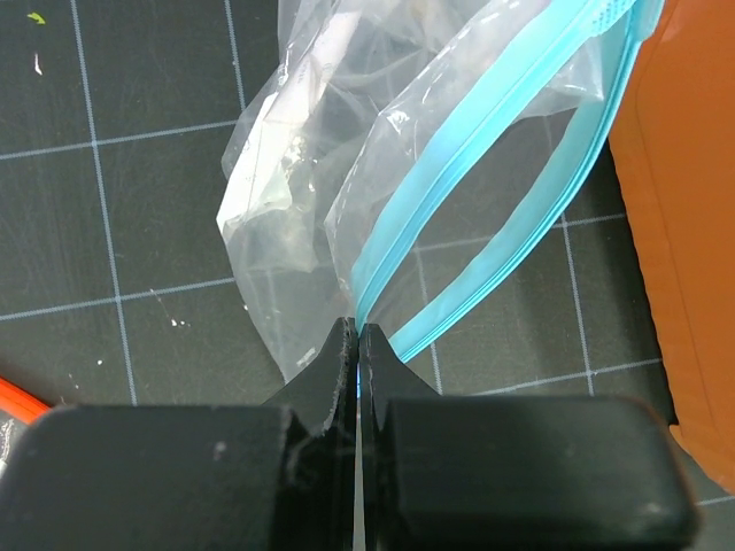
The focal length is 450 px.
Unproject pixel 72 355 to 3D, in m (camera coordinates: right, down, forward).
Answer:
(-0.200, 0.052, 0.302)

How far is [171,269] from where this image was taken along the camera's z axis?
307mm

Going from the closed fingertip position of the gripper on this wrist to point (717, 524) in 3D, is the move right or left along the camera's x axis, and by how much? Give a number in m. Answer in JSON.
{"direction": "right", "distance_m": 0.026}

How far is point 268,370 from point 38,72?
10.11 inches

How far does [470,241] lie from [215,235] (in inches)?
6.99

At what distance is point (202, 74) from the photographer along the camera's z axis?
31.1 cm

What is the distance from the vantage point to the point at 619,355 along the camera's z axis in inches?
12.74

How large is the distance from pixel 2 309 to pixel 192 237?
0.442ft

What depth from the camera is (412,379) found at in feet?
0.32

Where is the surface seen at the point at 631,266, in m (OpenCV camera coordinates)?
(0.191, -0.008, 0.325)

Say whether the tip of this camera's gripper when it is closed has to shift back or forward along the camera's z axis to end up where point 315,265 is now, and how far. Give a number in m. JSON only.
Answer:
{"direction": "forward", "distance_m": 0.116}

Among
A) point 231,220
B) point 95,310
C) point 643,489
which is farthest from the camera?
point 95,310

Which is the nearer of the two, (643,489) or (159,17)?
(643,489)

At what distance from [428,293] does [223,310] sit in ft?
0.47

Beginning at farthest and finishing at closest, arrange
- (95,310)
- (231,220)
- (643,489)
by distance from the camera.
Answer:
(95,310)
(231,220)
(643,489)

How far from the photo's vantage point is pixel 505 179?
0.32 meters

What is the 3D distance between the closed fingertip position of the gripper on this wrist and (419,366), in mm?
176

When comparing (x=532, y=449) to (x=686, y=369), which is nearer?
(x=532, y=449)

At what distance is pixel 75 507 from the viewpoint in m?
0.03

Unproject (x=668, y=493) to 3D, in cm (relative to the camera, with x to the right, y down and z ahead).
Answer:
(2.0, 1.4, 3.0)

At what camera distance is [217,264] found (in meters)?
0.31

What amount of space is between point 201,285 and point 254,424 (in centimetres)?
29.3

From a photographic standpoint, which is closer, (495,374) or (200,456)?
(200,456)

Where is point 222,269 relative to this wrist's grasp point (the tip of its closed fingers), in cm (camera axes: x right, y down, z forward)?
(-9.7, -2.4, 16.0)

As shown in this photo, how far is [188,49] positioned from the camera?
311 millimetres

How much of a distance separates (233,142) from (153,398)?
183mm

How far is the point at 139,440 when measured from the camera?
3.3 centimetres
